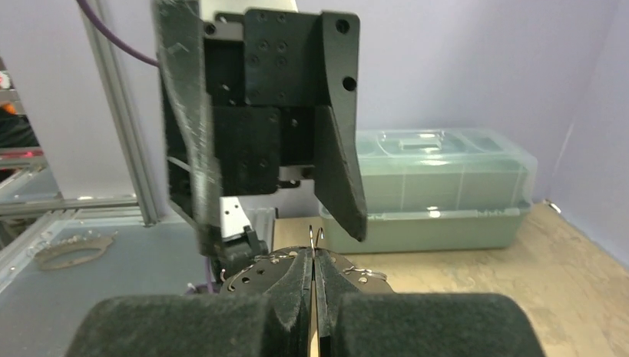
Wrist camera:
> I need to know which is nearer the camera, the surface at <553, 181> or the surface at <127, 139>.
The surface at <127, 139>.
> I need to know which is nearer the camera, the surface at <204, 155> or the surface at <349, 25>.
The surface at <204, 155>.
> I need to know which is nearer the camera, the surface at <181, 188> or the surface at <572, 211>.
The surface at <181, 188>.
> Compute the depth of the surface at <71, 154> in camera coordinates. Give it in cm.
Around 82.1 cm.
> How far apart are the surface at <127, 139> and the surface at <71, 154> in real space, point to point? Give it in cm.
Around 21.4 cm.
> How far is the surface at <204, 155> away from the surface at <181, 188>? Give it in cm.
Around 5.3 cm.
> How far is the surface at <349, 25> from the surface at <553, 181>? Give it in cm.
Around 94.0 cm.
